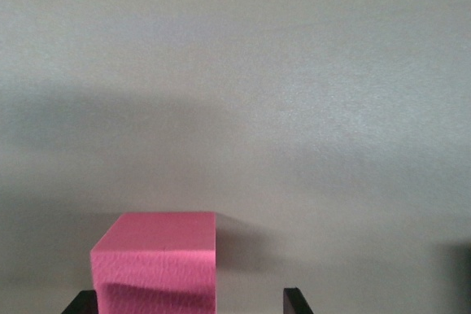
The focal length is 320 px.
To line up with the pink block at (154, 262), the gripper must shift left.
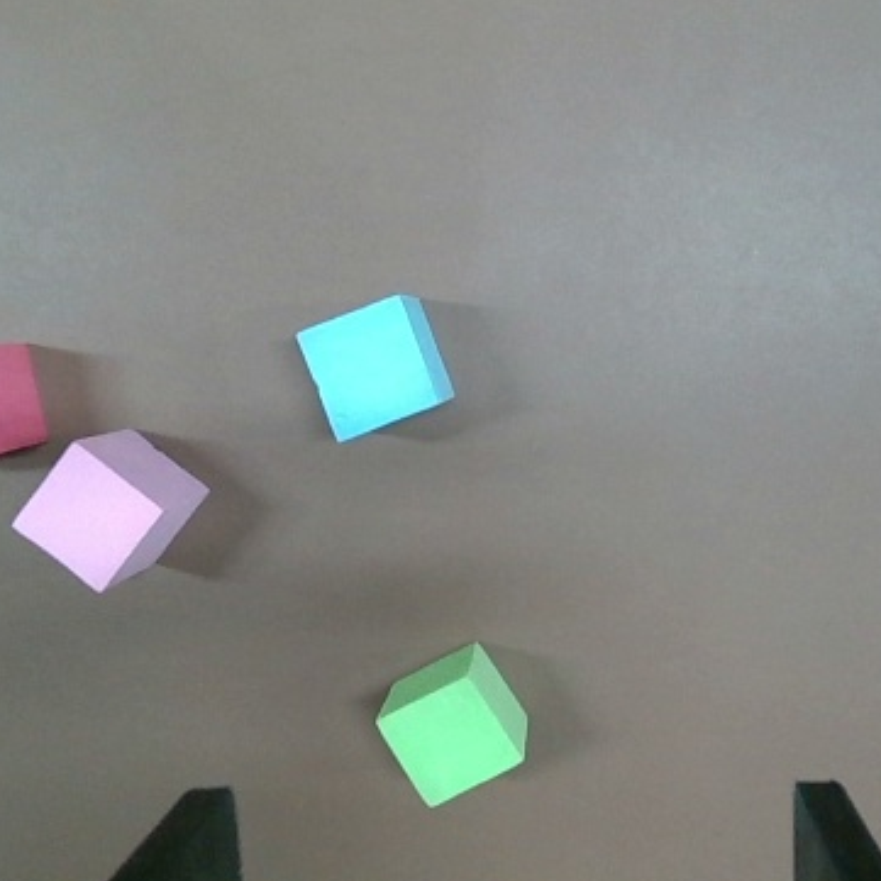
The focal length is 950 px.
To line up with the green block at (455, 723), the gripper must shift left.
